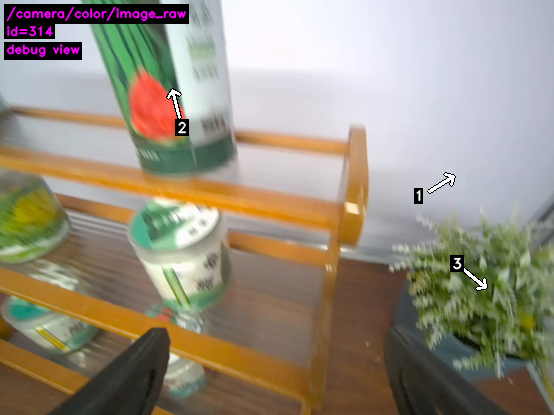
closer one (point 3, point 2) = point 2
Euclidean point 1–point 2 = 16.0in
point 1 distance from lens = 14.5in
